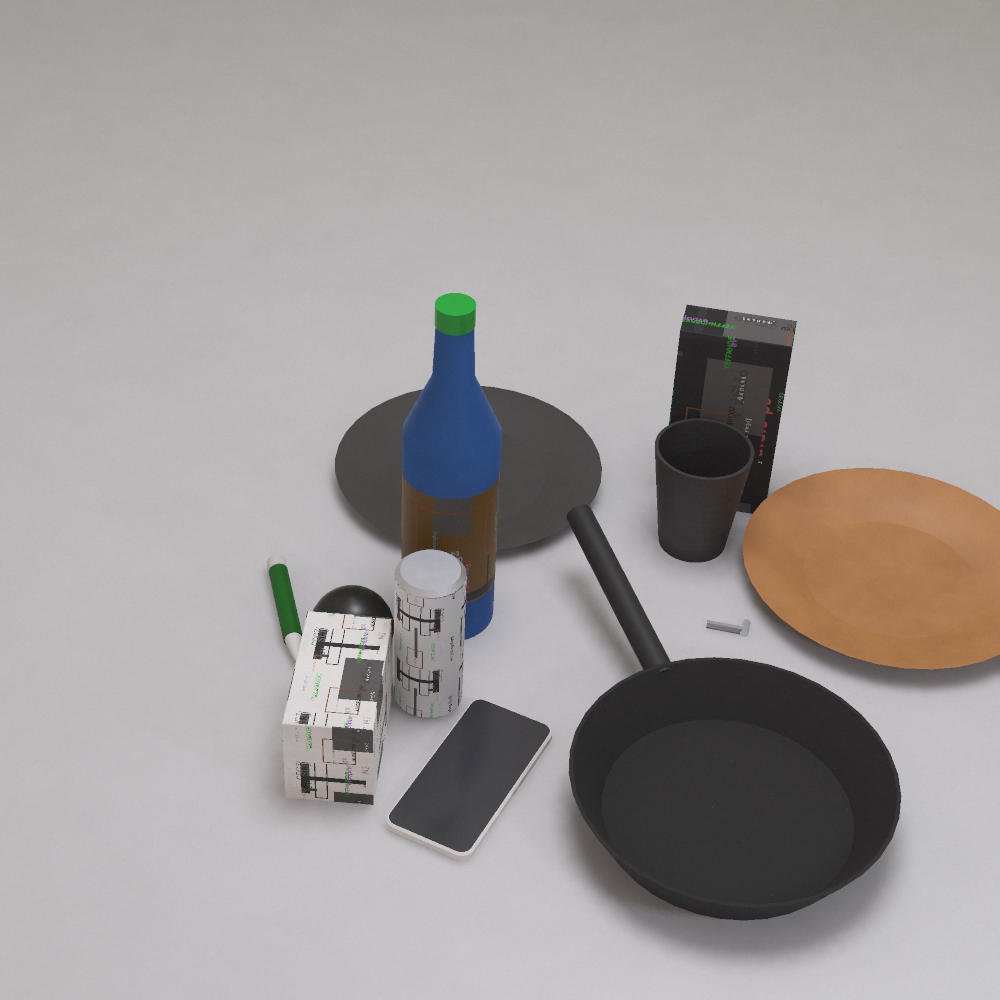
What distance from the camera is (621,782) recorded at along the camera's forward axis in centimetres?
137.8

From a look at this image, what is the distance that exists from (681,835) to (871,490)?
44.1 centimetres

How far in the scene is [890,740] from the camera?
142.7 centimetres

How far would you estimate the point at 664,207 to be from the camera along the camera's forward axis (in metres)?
2.037

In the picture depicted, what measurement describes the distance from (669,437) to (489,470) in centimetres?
22.7

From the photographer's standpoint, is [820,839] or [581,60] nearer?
[820,839]

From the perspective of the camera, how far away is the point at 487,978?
124.3 centimetres

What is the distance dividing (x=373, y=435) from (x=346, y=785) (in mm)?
429

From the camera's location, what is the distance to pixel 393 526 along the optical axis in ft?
5.181

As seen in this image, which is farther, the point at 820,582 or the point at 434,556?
the point at 820,582

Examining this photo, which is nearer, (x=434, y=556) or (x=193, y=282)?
(x=434, y=556)

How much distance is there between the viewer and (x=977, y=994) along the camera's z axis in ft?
4.094

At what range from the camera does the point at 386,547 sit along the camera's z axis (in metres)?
1.579

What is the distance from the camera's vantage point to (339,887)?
1.297 m

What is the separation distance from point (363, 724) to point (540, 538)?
0.320 m

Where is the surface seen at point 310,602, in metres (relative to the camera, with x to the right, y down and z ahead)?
(-0.156, 0.085, 1.522)

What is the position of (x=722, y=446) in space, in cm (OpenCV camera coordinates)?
(19.0, -4.6, 157.3)
